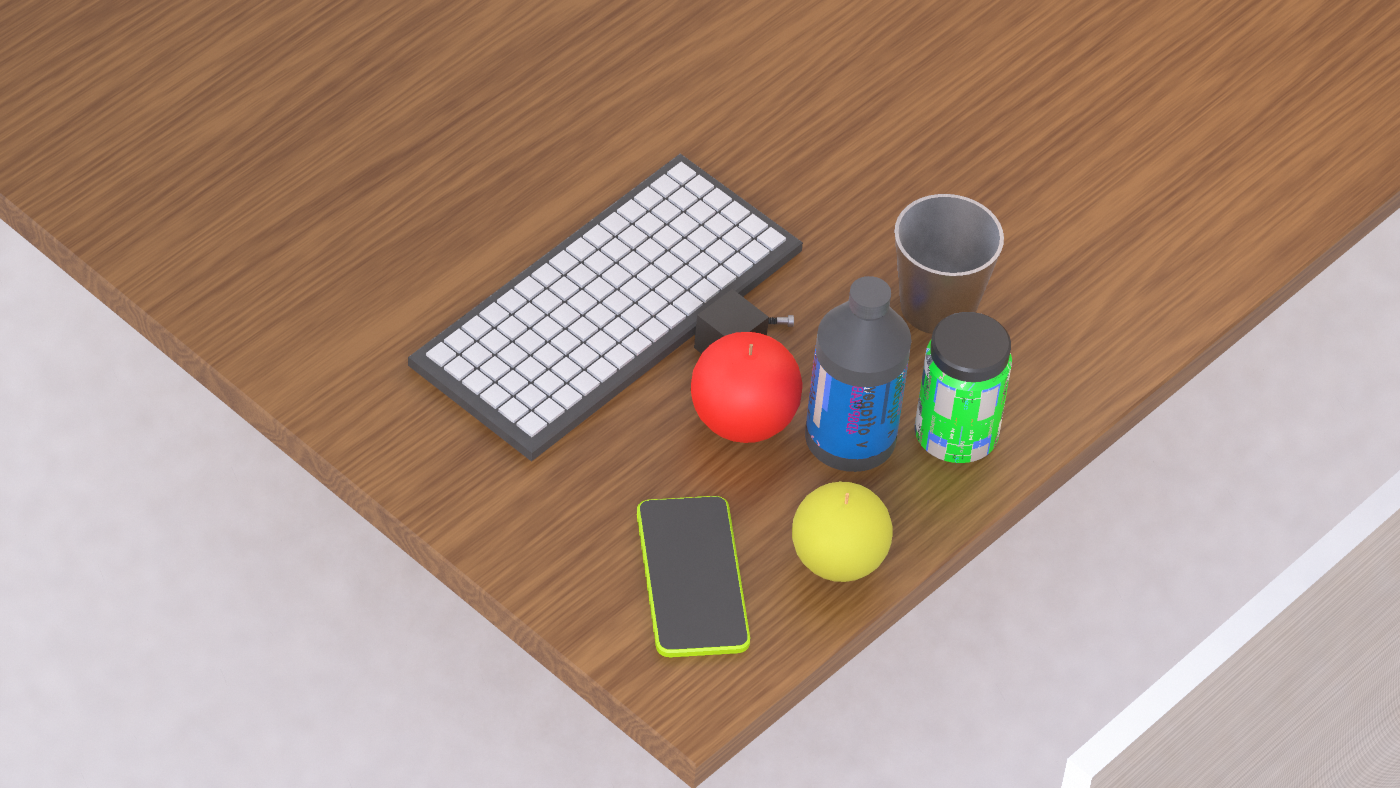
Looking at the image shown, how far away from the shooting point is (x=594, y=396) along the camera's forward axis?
3519 mm

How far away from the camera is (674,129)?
12.200 feet

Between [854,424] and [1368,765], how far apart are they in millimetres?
449

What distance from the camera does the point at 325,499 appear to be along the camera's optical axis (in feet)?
13.952

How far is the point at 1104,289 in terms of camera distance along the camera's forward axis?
3.639 metres

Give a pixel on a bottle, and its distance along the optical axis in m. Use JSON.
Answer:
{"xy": [858, 380], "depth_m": 3.425}

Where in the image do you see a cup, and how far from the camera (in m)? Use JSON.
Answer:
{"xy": [944, 257], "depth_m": 3.617}

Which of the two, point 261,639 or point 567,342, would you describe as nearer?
point 567,342

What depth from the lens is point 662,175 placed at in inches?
144.37

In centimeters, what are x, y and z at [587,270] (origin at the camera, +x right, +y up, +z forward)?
(-8.6, 9.5, 359.5)

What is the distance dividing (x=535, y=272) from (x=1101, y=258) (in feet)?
1.457

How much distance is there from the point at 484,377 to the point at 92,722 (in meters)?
0.731

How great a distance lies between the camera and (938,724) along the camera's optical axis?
413.5 centimetres

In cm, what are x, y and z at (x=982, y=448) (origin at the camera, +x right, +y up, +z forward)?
(21.1, -4.1, 350.5)

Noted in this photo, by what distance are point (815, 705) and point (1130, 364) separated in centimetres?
66.4

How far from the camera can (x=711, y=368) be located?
3.474 m

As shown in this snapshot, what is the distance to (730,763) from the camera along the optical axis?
4.093 metres

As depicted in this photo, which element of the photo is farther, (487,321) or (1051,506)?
(1051,506)
